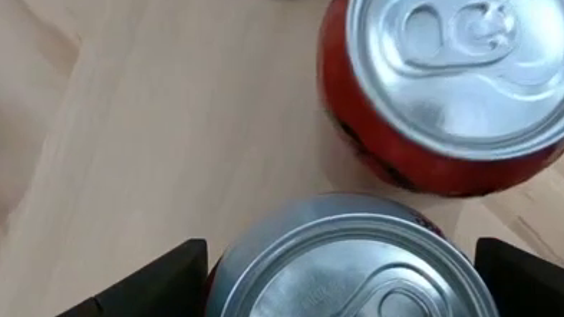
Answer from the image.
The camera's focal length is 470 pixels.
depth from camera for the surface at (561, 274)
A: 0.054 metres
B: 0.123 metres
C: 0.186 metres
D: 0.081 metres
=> D
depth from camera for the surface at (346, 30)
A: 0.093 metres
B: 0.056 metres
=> A
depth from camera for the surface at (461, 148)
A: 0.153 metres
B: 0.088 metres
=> B
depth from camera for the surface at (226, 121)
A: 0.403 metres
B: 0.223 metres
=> B
